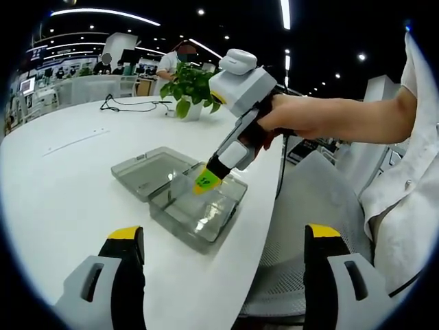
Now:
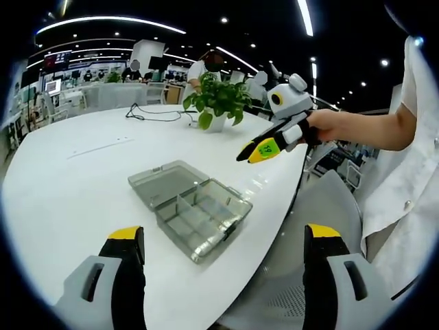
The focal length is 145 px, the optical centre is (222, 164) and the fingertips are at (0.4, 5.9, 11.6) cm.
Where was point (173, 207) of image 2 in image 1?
[165, 195]
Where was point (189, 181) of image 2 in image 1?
[177, 166]
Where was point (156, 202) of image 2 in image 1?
[147, 191]
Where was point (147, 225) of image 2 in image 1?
[140, 218]
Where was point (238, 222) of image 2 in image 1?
[236, 205]
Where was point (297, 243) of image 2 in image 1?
[291, 225]
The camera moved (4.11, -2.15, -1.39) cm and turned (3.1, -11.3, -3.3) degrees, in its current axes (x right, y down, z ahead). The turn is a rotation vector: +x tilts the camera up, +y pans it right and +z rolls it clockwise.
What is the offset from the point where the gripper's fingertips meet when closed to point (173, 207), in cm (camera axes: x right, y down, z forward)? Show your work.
Match in image 1: (165, 195)
Lens distortion: small
Without the rotation = (165, 195) rotated by (-3.1, 11.3, 3.3) degrees = (194, 199)
Disparity in x = 194 - 173 = 21 px
Pixels from centre = 194 - 222 = -28 px
Depth = (focal length · move right - pixels from centre · move ahead) / disparity = (145 · 4.11 - (-28) · (-1.39)) / 21 = (595.95 - 38.92) / 21 = 557.03 / 21 = 26.5 cm
Right of the camera ≈ -9.8 cm
Down from the camera ≈ 8.6 cm
From the fingertips = (right, down, depth) - fingertips = (-9.8, 8.6, 26.5) - (0.4, 5.9, 11.6) = (-10.2, 2.7, 14.9) cm
Is that point where the fingertips would close? no
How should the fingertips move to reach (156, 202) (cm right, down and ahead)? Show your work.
Match in image 1: (147, 191)
Lens distortion: large, but it has little effect on this depth
Without the rotation = (147, 191) rotated by (-3.1, 11.3, 3.3) degrees = (178, 194)
Disparity in x = 178 - 156 = 22 px
Pixels from centre = 178 - 222 = -44 px
Depth = (focal length · move right - pixels from centre · move ahead) / disparity = (145 · 4.11 - (-44) · (-1.39)) / 22 = (595.95 - 61.16) / 22 = 534.79 / 22 = 24.3 cm
Right of the camera ≈ -12.3 cm
Down from the camera ≈ 7.1 cm
From the fingertips = (right, down, depth) - fingertips = (-12.3, 7.1, 24.3) - (0.4, 5.9, 11.6) = (-12.7, 1.2, 12.7) cm
Is that point where the fingertips would close? no
